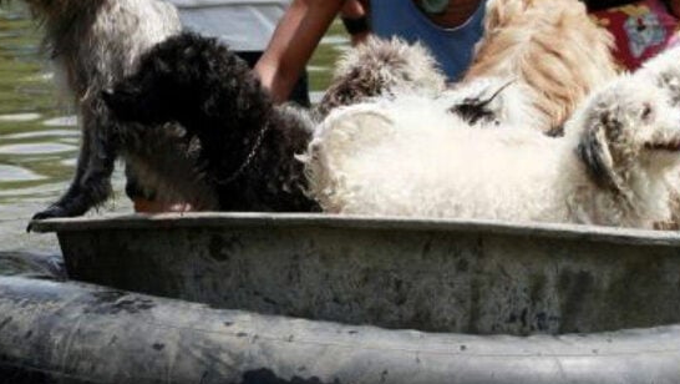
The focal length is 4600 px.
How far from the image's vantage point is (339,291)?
35.1 feet

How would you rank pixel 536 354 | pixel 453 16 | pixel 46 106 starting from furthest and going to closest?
1. pixel 46 106
2. pixel 453 16
3. pixel 536 354

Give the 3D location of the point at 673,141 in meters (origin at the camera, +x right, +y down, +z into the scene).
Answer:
(0.77, -0.12, 10.56)

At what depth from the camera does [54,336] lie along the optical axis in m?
10.7

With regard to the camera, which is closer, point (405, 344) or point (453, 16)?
point (405, 344)

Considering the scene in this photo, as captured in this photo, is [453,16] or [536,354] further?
[453,16]

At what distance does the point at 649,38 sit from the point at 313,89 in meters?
7.08

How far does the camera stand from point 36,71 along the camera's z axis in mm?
23367

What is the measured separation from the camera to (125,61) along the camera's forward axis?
13.3 m

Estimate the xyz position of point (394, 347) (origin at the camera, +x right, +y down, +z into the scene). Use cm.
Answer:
(12, 34, 1016)

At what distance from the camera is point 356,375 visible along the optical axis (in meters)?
10.1

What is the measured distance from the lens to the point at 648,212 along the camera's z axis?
10837 mm

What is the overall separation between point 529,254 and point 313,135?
961mm

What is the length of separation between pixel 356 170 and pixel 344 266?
36 cm

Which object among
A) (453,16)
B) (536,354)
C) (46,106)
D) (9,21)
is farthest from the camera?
(9,21)

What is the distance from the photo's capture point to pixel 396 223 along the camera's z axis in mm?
10236

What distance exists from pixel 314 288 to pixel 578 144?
0.72 meters

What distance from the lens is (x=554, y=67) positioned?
1174 cm

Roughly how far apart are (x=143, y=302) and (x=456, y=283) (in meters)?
0.73

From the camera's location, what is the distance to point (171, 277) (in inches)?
435

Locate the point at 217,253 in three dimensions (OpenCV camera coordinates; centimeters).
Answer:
(-29, 14, 1082)

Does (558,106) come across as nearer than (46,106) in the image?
Yes

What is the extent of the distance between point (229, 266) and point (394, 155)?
47 cm
